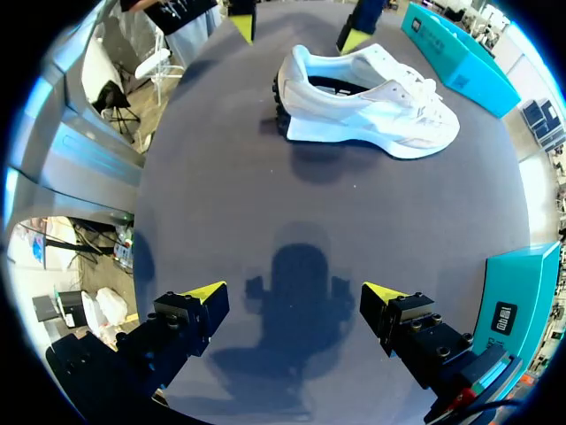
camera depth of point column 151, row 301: 22 cm
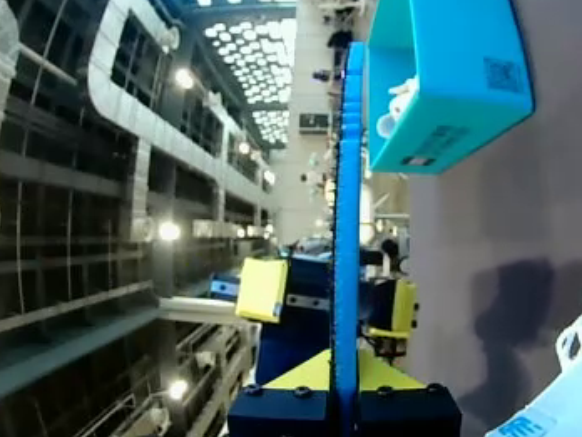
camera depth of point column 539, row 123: 30 cm
